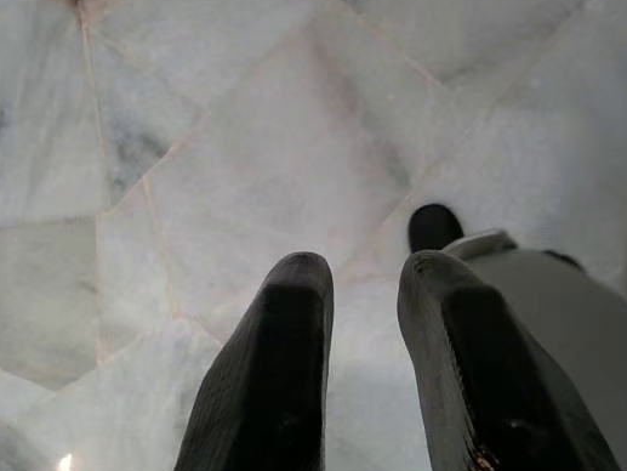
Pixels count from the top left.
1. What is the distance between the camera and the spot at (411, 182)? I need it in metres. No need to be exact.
around 0.65 metres
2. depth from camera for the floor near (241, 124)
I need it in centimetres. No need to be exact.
around 69 centimetres
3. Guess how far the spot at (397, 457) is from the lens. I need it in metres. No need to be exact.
around 0.68 metres
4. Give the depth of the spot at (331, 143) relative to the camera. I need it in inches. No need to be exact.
around 26 inches
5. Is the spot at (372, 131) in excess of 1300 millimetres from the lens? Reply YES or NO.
NO
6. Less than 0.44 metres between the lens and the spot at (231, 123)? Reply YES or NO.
NO
